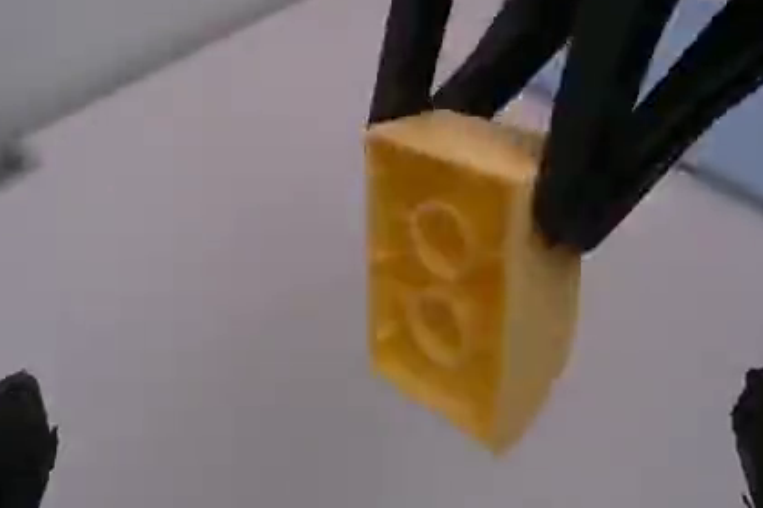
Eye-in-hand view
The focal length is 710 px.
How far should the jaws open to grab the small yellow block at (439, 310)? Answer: 3.5 cm
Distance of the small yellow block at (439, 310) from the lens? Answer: 11.3 cm
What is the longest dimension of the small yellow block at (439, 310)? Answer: 5.2 cm
